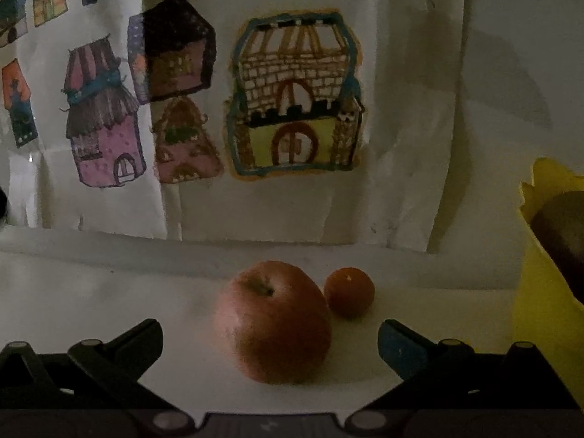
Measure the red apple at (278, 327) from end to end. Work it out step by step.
Real span ≈ 6.7 cm
Edges: (246, 270), (307, 377)
Apparent span = √((307 - 246)² + (377 - 270)²) = 123 px
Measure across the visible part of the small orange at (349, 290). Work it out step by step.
Real span ≈ 3.3 cm
Edges: (342, 268), (358, 316)
Apparent span = √((358 - 342)² + (316 - 268)²) = 51 px
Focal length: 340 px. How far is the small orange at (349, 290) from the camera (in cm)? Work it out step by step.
Depth = focal length × real span / apparent span = 340 × 3.3 / 51 = 22.0 cm
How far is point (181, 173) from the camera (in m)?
0.215
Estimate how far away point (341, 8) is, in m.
0.151
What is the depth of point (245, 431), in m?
0.053
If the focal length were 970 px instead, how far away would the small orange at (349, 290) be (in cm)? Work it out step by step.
Depth = focal length × real span / apparent span = 970 × 3.3 / 51 = 62.8 cm
